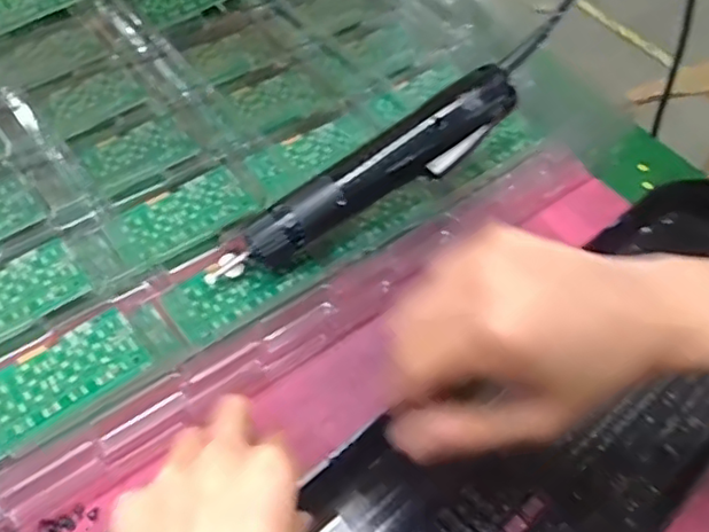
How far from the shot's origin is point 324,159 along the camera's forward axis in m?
0.516

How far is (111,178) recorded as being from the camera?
0.483m

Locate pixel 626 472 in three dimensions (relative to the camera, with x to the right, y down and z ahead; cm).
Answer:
(15.9, 12.1, 40.2)

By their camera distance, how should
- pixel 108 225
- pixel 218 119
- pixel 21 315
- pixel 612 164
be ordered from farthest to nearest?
pixel 612 164, pixel 218 119, pixel 108 225, pixel 21 315

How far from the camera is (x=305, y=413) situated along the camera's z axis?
41.1 cm

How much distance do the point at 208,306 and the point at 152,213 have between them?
87 mm

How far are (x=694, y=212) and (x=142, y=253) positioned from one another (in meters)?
0.390

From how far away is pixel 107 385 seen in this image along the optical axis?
0.383m

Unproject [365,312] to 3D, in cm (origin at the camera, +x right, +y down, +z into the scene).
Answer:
(0.7, 3.0, 44.2)

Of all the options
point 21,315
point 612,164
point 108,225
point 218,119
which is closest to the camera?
point 21,315

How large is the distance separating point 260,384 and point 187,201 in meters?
0.140

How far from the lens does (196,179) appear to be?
483mm

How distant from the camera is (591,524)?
1.254 feet

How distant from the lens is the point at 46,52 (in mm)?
560

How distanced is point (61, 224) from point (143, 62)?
0.176 m

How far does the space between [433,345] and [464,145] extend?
0.189 meters

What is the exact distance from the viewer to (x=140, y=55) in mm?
559

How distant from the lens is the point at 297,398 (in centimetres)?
41.6

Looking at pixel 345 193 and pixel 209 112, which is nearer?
pixel 345 193

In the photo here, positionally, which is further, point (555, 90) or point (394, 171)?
point (555, 90)

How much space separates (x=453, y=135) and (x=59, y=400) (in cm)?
27.7

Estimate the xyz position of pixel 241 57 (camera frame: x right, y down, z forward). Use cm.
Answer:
(-9.4, -17.4, 57.5)

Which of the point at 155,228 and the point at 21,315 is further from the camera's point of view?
the point at 155,228
